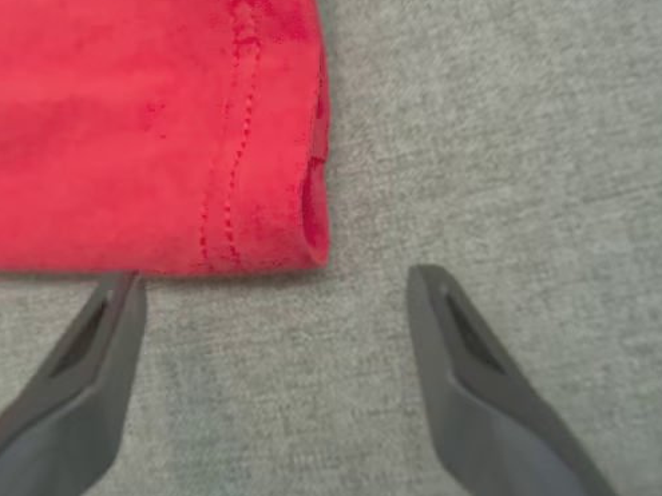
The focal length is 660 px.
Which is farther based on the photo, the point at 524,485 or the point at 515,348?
the point at 515,348

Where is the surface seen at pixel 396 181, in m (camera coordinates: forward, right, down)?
(0.107, 0.010, -0.011)

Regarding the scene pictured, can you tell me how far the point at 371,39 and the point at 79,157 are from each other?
5.9 centimetres

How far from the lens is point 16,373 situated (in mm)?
113

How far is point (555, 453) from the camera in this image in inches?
2.88

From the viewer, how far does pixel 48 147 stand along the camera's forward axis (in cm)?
12.4

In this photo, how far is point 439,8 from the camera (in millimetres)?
115

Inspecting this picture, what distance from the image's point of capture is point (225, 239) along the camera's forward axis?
106 millimetres

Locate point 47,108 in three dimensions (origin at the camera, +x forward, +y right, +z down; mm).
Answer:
(123, -56, -27)

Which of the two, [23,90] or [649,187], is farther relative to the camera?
[23,90]

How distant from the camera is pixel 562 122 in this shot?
10.4 cm

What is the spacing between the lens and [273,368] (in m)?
0.104

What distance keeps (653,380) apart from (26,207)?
108mm

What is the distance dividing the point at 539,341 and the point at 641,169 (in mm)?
29

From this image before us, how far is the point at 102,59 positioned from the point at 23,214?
0.118 ft

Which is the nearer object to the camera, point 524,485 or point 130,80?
point 524,485

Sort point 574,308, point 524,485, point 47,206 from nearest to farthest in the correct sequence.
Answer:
point 524,485
point 574,308
point 47,206

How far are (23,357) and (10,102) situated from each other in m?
0.051

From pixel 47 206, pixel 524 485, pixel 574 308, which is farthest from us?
pixel 47 206

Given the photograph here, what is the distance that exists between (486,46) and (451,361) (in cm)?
5.5

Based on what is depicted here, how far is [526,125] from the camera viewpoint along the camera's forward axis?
0.345 ft

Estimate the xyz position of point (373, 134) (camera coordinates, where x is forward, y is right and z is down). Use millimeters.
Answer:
(110, 7, -19)

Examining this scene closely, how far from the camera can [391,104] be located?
111 millimetres
